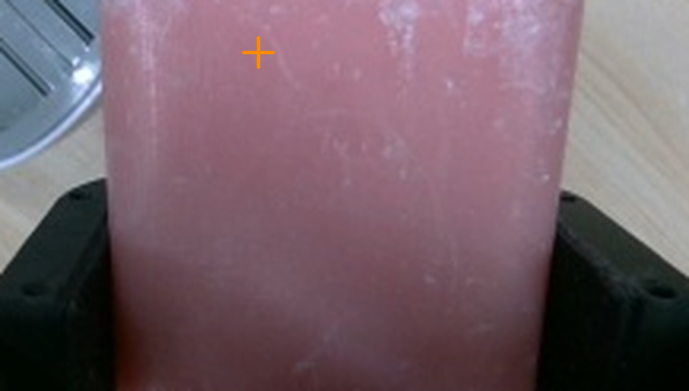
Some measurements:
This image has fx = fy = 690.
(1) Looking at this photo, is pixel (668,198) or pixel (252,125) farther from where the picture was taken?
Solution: Pixel (668,198)
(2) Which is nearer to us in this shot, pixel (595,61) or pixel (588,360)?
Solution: Pixel (588,360)
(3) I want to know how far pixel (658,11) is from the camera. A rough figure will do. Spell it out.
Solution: Twenty-one centimetres
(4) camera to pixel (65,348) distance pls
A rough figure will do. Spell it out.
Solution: Seven centimetres
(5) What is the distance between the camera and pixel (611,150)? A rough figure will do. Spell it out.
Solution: Twenty-two centimetres
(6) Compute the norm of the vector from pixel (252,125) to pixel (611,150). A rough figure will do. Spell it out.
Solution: Eighteen centimetres
